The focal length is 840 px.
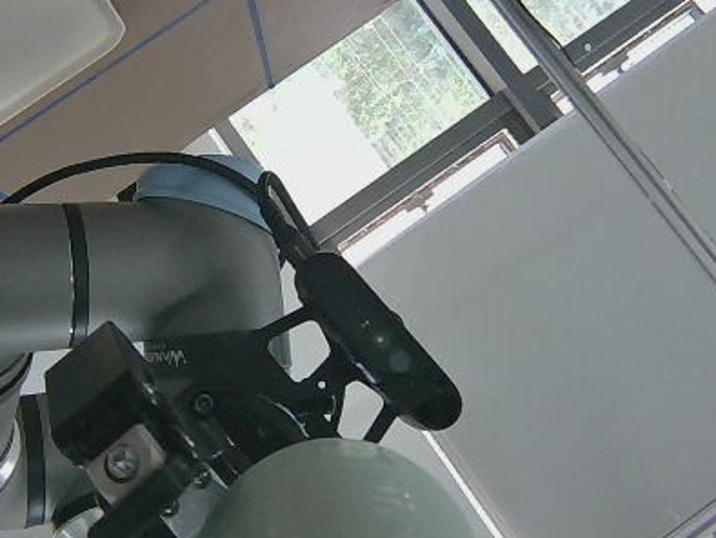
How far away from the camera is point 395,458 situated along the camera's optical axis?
231 millimetres

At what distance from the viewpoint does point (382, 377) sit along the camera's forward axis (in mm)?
359

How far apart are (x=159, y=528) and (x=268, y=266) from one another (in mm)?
204

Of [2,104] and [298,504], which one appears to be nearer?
[298,504]

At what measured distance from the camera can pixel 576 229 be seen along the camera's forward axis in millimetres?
2413

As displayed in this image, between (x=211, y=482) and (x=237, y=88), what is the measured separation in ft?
3.406

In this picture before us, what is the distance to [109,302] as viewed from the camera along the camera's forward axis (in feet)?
1.356

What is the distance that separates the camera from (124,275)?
414mm

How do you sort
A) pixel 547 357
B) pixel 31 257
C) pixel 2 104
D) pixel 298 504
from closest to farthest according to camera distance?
pixel 298 504 < pixel 31 257 < pixel 2 104 < pixel 547 357

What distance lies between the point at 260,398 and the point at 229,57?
0.880 m

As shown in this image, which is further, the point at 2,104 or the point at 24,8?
the point at 2,104

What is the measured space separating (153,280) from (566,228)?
6.937 feet

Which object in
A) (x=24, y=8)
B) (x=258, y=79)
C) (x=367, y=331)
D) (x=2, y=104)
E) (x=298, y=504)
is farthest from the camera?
(x=258, y=79)

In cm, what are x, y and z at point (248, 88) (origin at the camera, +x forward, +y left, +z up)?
(127.3, 16.8, 27.7)

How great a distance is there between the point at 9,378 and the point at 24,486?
211 mm

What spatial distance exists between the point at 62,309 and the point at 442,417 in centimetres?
18.8

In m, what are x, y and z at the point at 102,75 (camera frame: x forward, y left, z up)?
(0.940, 0.292, 0.221)

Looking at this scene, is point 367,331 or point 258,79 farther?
point 258,79

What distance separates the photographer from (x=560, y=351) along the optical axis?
2377mm

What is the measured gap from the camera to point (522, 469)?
2.362 m

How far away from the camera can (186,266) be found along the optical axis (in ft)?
1.404

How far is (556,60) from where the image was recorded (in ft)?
4.344

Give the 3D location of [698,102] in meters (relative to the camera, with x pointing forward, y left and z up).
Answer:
(2.450, -0.964, 0.474)
